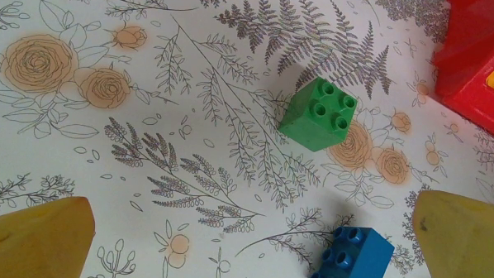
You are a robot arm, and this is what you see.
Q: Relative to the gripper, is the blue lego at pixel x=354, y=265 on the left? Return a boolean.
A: False
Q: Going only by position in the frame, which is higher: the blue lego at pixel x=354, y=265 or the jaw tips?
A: The jaw tips.
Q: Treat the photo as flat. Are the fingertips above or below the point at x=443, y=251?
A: Above.
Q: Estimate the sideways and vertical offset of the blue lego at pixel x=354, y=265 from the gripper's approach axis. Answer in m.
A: Right by 0.059 metres and down by 0.094 metres.
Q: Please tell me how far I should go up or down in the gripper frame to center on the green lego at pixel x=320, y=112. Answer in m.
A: Down by 0.026 metres.
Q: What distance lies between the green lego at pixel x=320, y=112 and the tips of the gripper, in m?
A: 0.114 metres.
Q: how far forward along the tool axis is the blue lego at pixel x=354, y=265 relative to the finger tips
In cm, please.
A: 5.0 centimetres.
